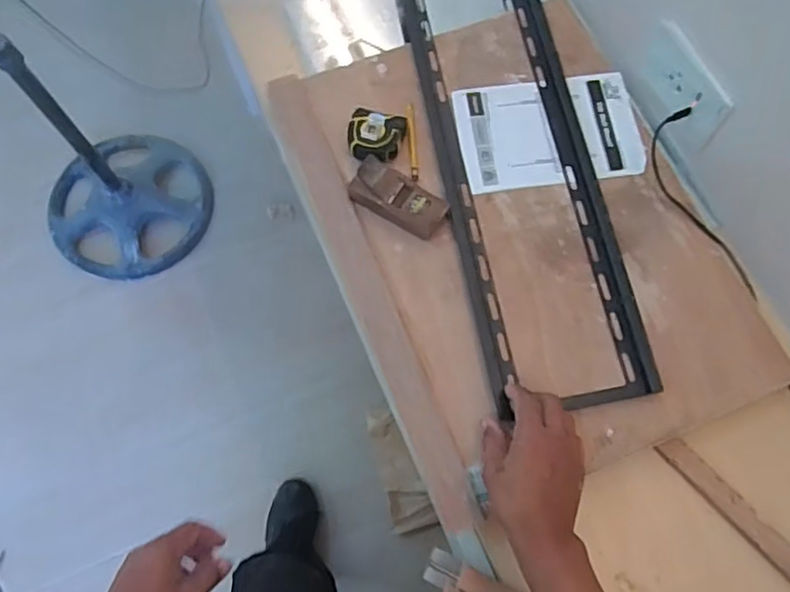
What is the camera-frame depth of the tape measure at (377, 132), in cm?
67.8
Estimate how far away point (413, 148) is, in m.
0.680
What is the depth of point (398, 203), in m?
0.631
